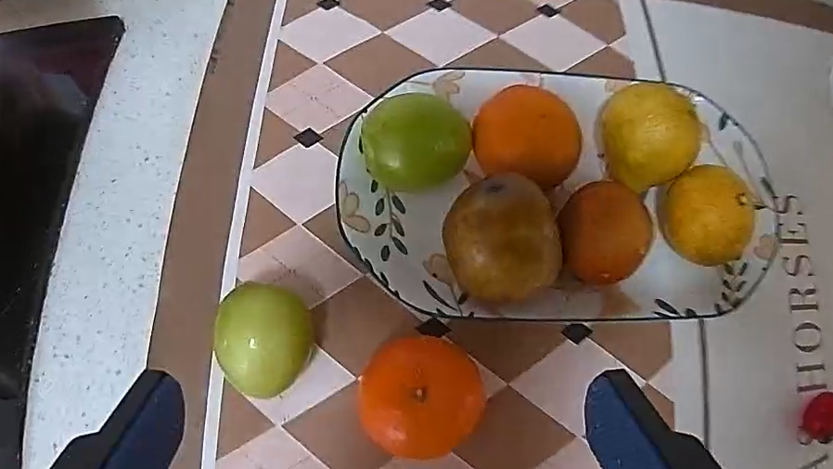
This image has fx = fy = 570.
- To guide a person at the camera from the loose green apple to the loose orange at column 422, row 397, do I say go right or left?
- Right
- Moving a pointer rightward across the image, is the loose green apple reached after the loose orange at column 422, row 397?
- No
